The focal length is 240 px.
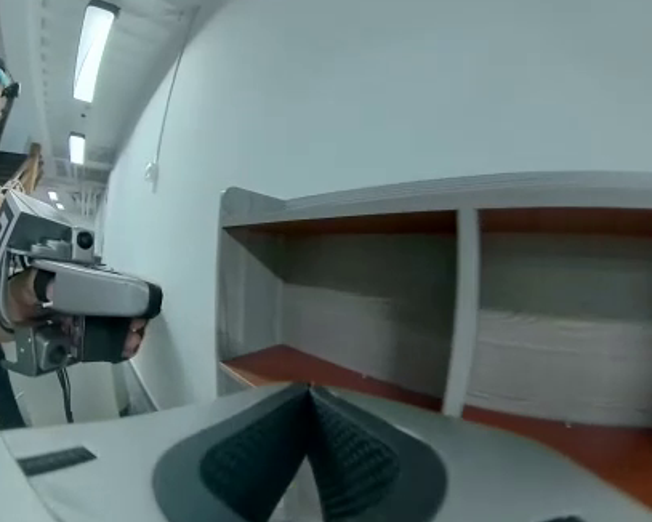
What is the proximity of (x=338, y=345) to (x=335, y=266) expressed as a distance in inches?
4.76

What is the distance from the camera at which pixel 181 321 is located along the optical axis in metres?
0.738

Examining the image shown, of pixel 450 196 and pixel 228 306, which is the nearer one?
pixel 450 196

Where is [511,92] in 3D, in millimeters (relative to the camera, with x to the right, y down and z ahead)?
(229, -202, 217)

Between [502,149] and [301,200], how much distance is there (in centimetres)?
30.2

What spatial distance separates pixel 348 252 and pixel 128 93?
2975mm

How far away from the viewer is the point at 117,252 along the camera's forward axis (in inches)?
68.02

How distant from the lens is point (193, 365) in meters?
0.689

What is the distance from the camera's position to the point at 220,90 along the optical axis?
638 mm

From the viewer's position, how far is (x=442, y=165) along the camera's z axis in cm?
27.6

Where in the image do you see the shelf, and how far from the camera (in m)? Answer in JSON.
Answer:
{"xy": [518, 199], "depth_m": 0.131}

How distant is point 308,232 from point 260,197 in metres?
0.104

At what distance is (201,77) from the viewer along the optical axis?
2.501 feet

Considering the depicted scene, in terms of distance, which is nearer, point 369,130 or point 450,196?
point 450,196

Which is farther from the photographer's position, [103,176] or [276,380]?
[103,176]

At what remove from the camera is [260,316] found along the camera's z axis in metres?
0.398

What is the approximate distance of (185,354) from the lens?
73.0 centimetres

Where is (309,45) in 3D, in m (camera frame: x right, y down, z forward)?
(-0.027, -0.461, 0.411)
